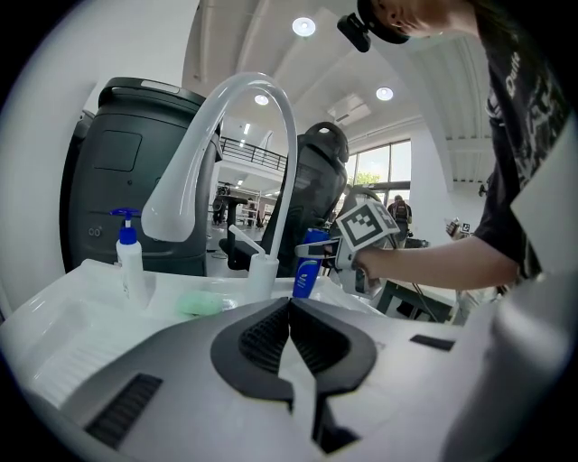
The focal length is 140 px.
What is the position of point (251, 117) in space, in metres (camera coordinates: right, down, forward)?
(-1.372, -4.209, 4.105)

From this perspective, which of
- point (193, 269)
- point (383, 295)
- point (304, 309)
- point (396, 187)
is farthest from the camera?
point (396, 187)

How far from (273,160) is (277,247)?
6.101 metres

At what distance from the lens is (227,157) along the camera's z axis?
422.6 cm

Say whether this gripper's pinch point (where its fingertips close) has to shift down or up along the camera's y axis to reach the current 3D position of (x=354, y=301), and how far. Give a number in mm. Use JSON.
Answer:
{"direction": "down", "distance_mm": 138}

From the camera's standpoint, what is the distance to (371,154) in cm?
467.5

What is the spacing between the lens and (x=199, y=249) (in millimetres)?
490

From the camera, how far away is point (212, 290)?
262 mm

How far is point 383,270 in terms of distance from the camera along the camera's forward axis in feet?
0.655

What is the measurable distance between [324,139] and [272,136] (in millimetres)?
5549

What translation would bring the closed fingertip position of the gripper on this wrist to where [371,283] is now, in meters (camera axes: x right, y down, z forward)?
(0.142, 0.042, 0.105)

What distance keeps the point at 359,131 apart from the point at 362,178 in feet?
6.236

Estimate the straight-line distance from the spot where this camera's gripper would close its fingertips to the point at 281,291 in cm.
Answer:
24.4

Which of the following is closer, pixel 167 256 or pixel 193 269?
pixel 167 256

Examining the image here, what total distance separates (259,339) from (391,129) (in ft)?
20.362

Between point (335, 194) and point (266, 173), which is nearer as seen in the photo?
point (335, 194)

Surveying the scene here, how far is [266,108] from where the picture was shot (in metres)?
4.038

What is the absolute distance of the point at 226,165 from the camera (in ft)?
14.058

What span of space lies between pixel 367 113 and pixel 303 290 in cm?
606.9

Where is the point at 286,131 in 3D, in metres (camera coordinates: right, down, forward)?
(-0.003, -0.159, 0.188)

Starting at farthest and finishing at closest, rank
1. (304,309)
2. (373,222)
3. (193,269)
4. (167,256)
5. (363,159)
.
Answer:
(363,159) > (193,269) > (167,256) > (373,222) > (304,309)

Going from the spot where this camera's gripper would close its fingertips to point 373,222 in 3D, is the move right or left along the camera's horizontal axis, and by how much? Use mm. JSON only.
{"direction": "right", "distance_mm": 125}

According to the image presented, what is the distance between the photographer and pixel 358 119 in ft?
13.121

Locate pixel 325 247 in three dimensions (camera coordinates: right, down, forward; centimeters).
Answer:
(7.2, 3.3, 26.1)

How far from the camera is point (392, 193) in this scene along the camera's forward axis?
4.060 metres

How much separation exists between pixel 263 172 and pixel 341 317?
5.847m

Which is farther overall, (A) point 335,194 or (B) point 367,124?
(B) point 367,124
